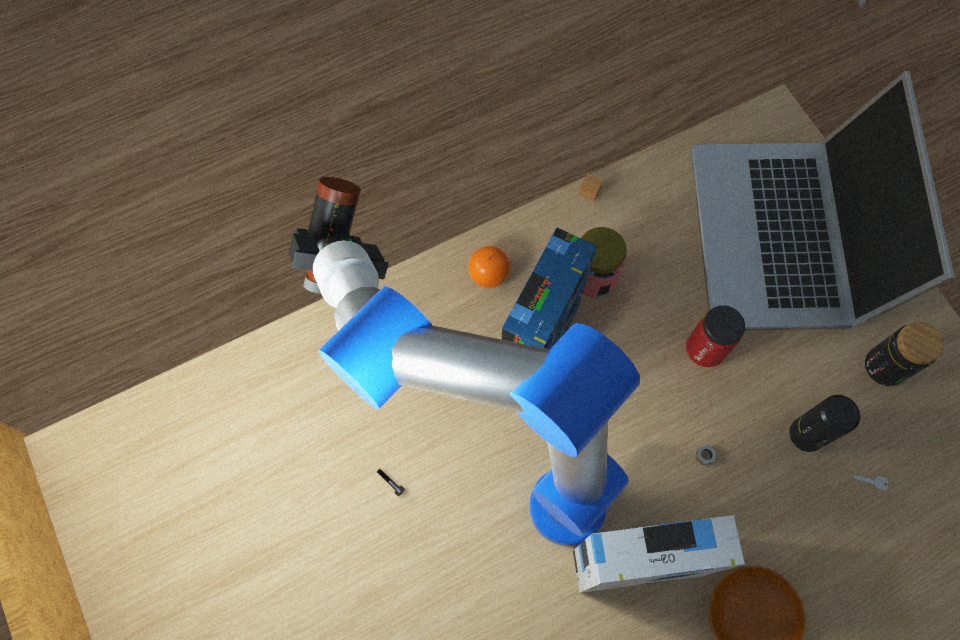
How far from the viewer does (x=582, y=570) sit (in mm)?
1148

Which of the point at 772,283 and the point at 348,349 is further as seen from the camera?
the point at 772,283

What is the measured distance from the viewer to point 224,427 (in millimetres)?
1293

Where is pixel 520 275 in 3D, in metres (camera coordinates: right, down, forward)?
(0.064, -0.071, 1.378)

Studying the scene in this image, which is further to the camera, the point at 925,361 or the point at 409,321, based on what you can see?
the point at 925,361

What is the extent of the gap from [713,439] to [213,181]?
4.752 feet

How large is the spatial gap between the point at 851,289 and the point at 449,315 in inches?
24.59

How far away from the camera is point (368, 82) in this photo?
7.472ft

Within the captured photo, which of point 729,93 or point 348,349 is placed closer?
point 348,349

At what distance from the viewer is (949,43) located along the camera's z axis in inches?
91.31

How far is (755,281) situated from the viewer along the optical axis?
1.36 metres

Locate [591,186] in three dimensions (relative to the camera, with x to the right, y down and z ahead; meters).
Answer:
(0.180, -0.216, 1.400)

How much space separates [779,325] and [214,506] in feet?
2.91

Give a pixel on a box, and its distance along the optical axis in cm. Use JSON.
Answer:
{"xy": [551, 292], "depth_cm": 112.2}

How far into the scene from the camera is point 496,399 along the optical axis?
0.79 meters

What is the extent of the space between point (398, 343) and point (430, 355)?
0.04 m

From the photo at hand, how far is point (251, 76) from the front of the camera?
7.493 ft

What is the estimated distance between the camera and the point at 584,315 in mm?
1354
